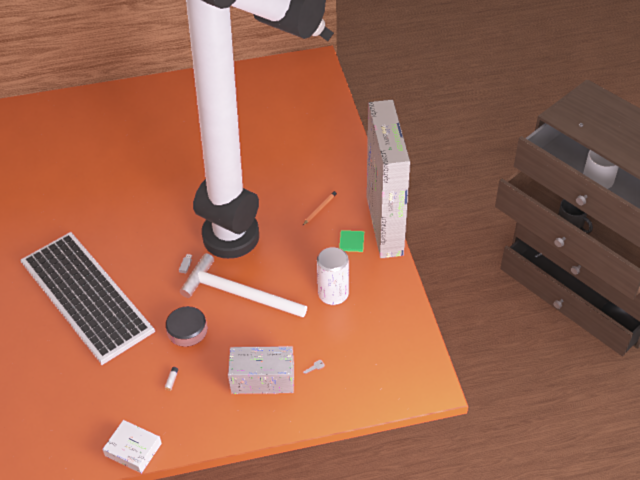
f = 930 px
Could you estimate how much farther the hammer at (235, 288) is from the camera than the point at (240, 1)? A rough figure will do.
0.3 m
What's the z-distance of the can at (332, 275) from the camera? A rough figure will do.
1.9 m
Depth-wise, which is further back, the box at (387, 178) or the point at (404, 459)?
the point at (404, 459)
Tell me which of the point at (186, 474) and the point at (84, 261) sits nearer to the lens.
the point at (84, 261)
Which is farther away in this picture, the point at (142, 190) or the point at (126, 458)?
the point at (142, 190)
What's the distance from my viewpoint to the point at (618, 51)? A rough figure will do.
3.9 m
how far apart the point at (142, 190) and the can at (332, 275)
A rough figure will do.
0.6 m
